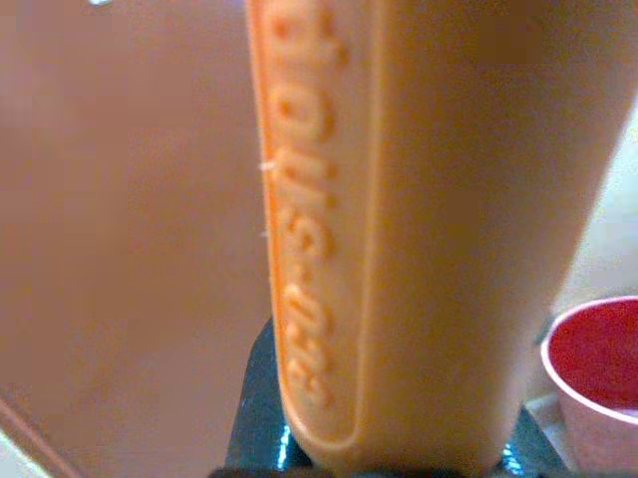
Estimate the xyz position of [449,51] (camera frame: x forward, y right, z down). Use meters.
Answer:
(0.043, 0.013, -0.020)

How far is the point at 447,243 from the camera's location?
0.051m

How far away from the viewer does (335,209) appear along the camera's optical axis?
55 millimetres

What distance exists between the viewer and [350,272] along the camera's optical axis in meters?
0.058

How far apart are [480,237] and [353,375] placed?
0.029 meters

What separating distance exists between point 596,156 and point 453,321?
0.028 metres

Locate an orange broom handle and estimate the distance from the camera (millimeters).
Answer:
(419, 229), 51 millimeters

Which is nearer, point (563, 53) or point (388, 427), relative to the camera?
point (563, 53)

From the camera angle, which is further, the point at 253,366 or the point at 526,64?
the point at 253,366

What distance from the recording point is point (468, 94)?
1.74 inches

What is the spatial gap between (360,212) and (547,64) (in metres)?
0.026

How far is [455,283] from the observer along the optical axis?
2.09 inches

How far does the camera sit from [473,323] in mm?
55

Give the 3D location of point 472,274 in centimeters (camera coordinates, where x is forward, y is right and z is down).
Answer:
(5.2, 1.9, 0.5)

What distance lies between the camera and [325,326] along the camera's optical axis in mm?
62

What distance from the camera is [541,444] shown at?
64 mm
